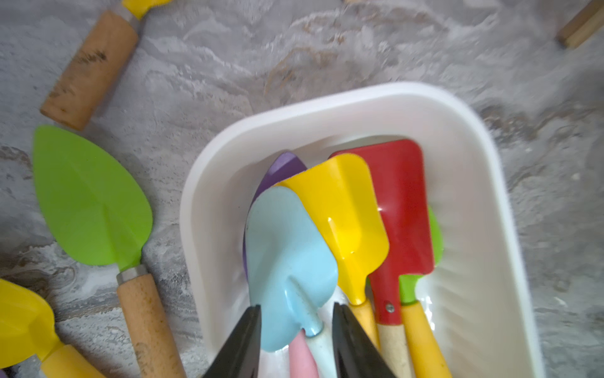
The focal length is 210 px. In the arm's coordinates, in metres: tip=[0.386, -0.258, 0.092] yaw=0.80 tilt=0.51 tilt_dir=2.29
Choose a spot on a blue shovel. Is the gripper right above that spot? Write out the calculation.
Blue shovel: at (288, 255)
Where the gripper would land: (294, 285)
Error right in the picture ≈ -0.004 m
Error up in the picture ≈ 0.016 m
Picture right, in the arm's axes = (cos(yaw), sin(yaw)) = (cos(0.80), sin(0.80)) = (0.697, 0.717)
Picture up, in the arm's axes = (-sin(yaw), cos(yaw)) = (-0.717, 0.697)
Move = error right * picture right + error up * picture up = -0.004 * (0.697, 0.717) + 0.016 * (-0.717, 0.697) = (-0.014, 0.008) m
New position = tip + move = (0.386, -0.258) + (-0.014, 0.008) = (0.372, -0.250) m
Length of the move = sqrt((-0.014)^2 + 0.008^2) = 0.016 m
Lined up (within 0.02 m)? 0.016 < 0.02, so yes
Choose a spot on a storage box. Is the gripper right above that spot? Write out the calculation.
Storage box: at (360, 95)
Where the gripper would land: (294, 285)
Error right in the picture ≈ 0.030 m
Error up in the picture ≈ 0.094 m
Picture right, in the arm's axes = (cos(yaw), sin(yaw)) = (cos(0.80), sin(0.80)) = (0.697, 0.717)
Picture up, in the arm's axes = (-sin(yaw), cos(yaw)) = (-0.717, 0.697)
Move = error right * picture right + error up * picture up = 0.030 * (0.697, 0.717) + 0.094 * (-0.717, 0.697) = (-0.046, 0.087) m
New position = tip + move = (0.386, -0.258) + (-0.046, 0.087) = (0.340, -0.171) m
Length of the move = sqrt((-0.046)^2 + 0.087^2) = 0.098 m
Lined up (within 0.02 m)? 0.098 >= 0.02, so no
